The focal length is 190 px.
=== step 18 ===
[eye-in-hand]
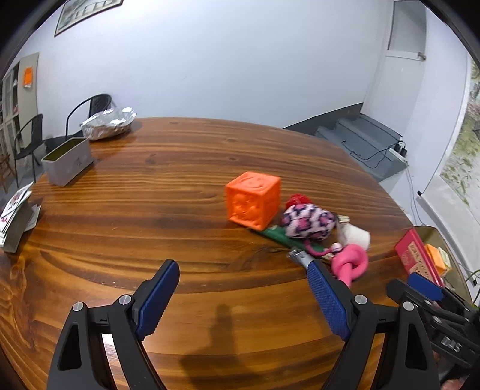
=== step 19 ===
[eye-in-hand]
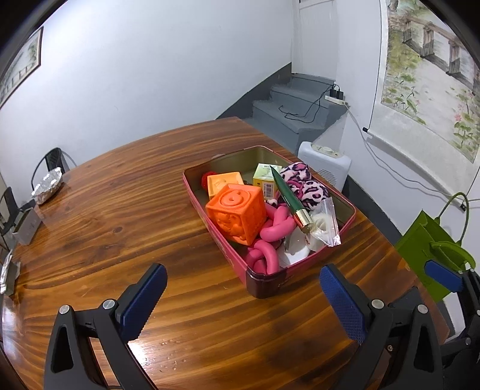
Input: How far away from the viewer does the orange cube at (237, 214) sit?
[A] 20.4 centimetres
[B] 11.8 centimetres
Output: [A] 20.4 centimetres
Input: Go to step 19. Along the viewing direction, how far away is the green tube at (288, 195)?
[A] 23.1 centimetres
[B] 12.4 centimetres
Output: [A] 23.1 centimetres
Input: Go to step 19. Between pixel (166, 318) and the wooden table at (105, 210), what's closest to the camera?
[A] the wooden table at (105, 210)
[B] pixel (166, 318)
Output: [B] pixel (166, 318)
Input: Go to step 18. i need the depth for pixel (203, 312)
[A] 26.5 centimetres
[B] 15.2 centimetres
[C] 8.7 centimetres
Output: [B] 15.2 centimetres
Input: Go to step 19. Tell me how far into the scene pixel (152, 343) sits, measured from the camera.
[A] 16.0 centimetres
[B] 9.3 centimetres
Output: [A] 16.0 centimetres
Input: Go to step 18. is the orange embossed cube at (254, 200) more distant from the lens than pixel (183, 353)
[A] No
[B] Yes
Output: [B] Yes
